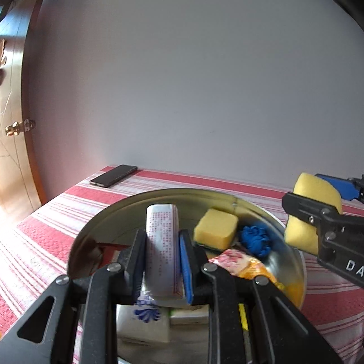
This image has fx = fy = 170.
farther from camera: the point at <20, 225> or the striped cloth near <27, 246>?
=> The more distant is the point at <20, 225>.
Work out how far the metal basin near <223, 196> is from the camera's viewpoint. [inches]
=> That's 11 inches.
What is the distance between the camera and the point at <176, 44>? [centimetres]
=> The point at <176, 44> sits about 39 centimetres away.
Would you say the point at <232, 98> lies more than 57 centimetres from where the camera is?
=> no
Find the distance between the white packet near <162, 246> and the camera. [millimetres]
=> 104 millimetres from the camera.
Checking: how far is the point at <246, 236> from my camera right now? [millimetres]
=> It's 235 millimetres away.
